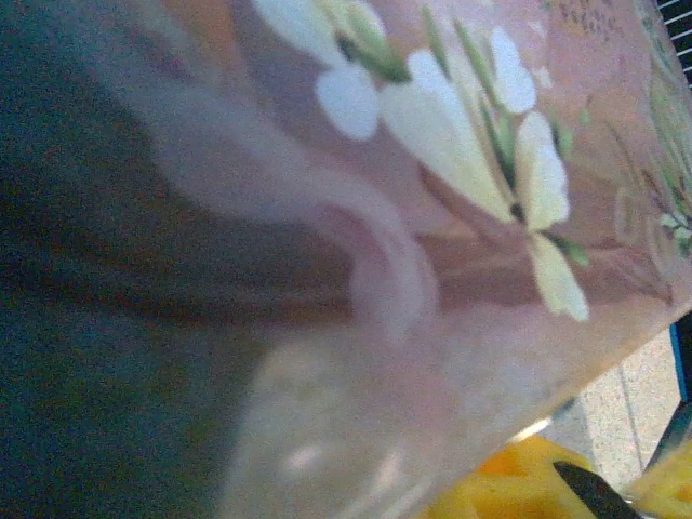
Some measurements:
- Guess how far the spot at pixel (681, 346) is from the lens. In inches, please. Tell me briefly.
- Maybe 19.6 in.
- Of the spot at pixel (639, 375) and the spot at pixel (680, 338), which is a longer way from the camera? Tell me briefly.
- The farther one is the spot at pixel (680, 338).
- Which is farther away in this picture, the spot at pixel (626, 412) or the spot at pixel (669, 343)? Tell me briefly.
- The spot at pixel (669, 343), it's more distant.
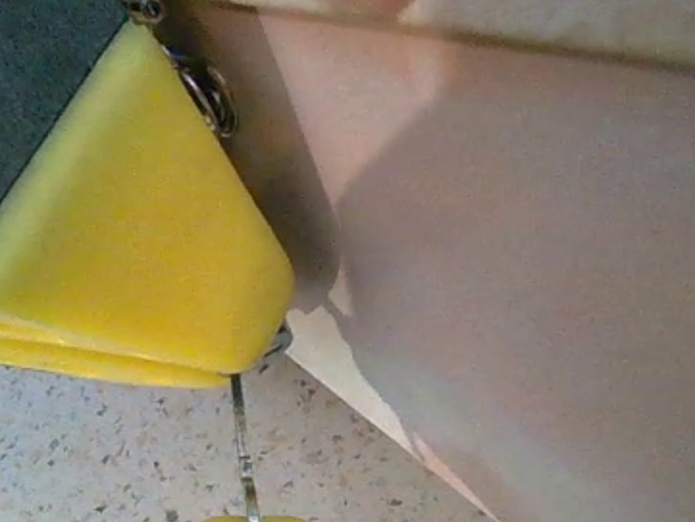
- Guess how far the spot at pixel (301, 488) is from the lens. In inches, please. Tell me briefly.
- Maybe 7.5 in.
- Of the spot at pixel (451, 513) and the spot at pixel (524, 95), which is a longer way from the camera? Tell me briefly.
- The farther one is the spot at pixel (451, 513).
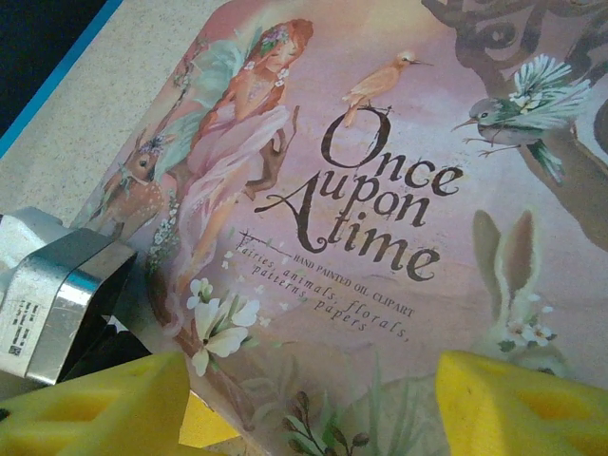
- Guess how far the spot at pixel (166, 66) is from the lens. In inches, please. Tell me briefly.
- Maybe 15.6 in.
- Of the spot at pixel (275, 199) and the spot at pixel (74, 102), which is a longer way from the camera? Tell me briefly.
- The farther one is the spot at pixel (74, 102).
